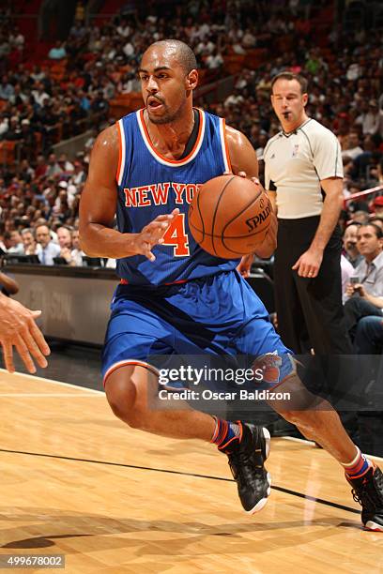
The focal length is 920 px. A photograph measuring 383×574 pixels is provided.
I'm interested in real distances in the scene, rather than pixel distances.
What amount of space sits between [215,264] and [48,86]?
19013 mm

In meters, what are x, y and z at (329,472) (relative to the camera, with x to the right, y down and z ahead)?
(0.67, 0.90, 4.50)

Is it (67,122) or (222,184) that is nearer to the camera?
(222,184)

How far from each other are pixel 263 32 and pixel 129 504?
57.6ft

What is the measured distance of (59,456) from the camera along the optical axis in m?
4.71

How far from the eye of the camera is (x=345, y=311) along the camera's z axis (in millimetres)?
6578

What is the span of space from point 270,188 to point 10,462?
2.13 m

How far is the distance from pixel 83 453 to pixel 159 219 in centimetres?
209

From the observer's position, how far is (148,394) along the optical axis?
10.6 ft

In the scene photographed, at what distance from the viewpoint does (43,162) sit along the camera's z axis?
19531mm

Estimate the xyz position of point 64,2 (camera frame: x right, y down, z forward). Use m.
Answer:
(-3.52, -7.88, 25.53)

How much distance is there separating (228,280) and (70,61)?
20893mm

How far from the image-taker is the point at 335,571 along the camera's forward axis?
3.02m

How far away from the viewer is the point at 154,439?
17.2 ft

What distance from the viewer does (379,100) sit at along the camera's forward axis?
1338cm

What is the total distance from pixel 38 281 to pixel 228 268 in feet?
20.1

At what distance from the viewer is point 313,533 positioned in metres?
3.49

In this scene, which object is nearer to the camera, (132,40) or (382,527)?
(382,527)

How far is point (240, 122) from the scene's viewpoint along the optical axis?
1578 centimetres

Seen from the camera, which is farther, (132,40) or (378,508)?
(132,40)

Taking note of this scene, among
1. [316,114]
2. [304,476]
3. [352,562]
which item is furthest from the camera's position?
[316,114]

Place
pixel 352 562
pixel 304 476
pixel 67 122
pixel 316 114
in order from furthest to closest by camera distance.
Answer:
1. pixel 67 122
2. pixel 316 114
3. pixel 304 476
4. pixel 352 562

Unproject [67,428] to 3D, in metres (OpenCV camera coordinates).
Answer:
(-0.74, 0.83, 5.45)
